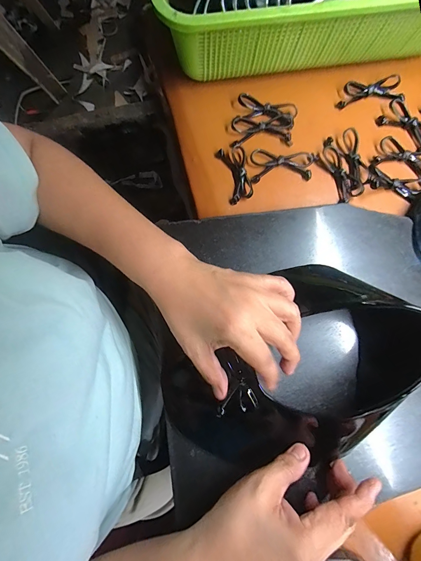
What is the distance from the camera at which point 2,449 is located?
7.39 inches

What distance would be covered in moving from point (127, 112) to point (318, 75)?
637 mm

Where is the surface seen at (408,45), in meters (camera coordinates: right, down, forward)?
(0.244, -0.290, 0.362)

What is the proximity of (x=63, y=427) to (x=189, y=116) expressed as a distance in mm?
382

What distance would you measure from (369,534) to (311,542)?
14.3 centimetres

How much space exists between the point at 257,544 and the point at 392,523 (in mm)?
176

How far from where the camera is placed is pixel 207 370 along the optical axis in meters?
0.266

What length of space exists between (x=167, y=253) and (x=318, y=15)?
289 mm

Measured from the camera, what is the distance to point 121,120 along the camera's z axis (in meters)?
0.858

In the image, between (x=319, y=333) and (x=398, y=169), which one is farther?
(x=398, y=169)

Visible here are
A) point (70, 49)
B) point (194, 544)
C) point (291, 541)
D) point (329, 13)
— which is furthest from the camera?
point (70, 49)

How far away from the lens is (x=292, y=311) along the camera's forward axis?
0.260 m

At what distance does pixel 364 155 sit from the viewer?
380 millimetres

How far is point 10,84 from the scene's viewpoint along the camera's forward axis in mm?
956

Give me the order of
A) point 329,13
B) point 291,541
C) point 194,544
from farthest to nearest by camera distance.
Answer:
point 329,13
point 194,544
point 291,541

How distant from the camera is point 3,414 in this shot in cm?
18.9

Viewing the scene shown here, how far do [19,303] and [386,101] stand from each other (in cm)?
47.7

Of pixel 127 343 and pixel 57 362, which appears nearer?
pixel 57 362

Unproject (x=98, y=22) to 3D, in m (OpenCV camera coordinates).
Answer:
(-0.381, -0.878, 1.001)

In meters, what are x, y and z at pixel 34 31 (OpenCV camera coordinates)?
(-0.598, -0.849, 0.999)

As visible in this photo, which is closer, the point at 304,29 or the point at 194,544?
the point at 194,544

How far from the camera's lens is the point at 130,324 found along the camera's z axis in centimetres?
41.2

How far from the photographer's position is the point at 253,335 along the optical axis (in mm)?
236
